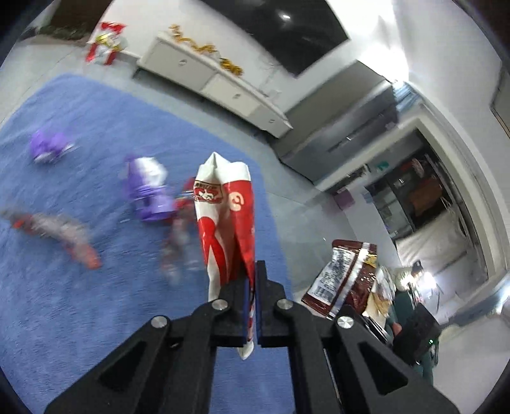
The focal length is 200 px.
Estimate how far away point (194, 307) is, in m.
0.205
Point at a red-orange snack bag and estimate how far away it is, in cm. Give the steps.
Location: (222, 187)
Edge pixels: (203, 256), (254, 254)
Span in the image = sqrt((254 - 203)**2 + (256 - 254)**2) = 51 px
Physical span ~ 2.8 cm
Depth = focal length * physical span / span in the image = 200 * 2.8 / 51 = 11.0 cm
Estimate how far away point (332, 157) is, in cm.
247.8
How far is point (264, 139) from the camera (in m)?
2.330
